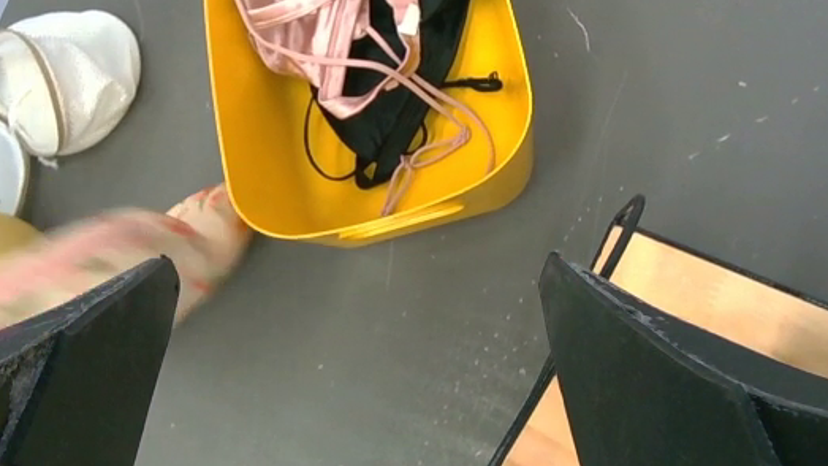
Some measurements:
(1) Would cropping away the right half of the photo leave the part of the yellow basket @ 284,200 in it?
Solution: Yes
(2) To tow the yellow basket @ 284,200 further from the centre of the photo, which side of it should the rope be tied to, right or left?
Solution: Left
